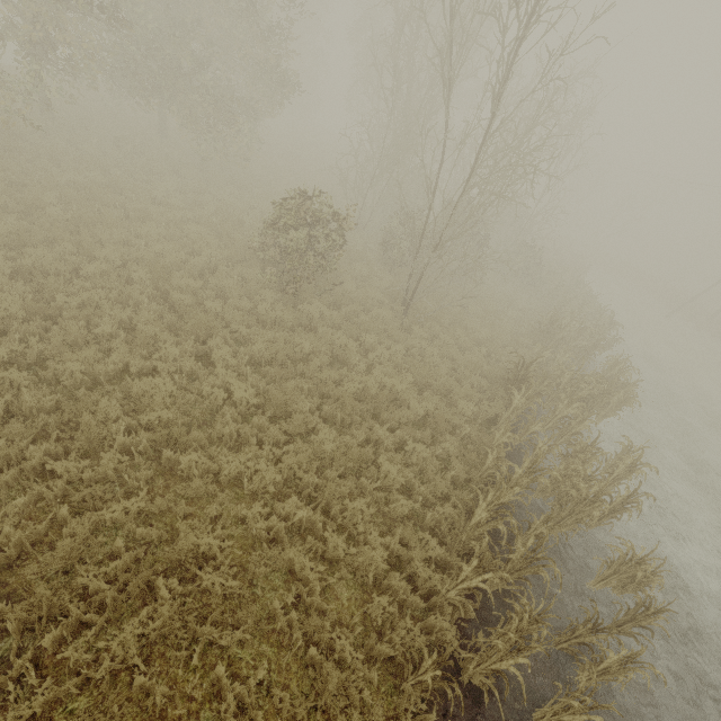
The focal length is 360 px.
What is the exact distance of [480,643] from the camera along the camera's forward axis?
5191 millimetres

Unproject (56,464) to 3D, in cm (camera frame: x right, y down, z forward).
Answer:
(-419, 144, 498)

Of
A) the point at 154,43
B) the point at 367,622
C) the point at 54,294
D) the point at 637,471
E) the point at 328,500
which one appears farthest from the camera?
the point at 154,43

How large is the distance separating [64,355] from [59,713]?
5.08 m

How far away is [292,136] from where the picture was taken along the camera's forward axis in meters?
35.0

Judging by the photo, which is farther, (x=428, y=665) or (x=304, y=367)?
(x=304, y=367)

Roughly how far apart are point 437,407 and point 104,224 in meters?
10.8

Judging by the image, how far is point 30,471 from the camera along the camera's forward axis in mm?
5125

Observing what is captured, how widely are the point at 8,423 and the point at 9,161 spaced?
397 inches

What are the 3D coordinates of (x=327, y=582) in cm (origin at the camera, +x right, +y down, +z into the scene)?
(-48, 323, 524)

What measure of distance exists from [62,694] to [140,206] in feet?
41.3

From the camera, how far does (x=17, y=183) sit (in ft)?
35.9

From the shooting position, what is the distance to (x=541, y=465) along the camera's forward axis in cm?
977

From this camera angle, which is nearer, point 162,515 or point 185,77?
point 162,515

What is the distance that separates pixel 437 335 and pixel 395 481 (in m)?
6.73

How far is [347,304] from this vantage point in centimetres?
1255

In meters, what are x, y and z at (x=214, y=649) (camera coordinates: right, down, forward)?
(-1.81, 3.59, 4.48)

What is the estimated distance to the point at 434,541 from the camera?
624 cm

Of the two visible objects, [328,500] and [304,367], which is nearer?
[328,500]

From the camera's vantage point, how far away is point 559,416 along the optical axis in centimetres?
1051

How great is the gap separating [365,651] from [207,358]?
639 centimetres

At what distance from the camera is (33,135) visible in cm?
1364

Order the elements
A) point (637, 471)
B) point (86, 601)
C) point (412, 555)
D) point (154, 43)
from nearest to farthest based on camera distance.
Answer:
point (86, 601), point (412, 555), point (637, 471), point (154, 43)
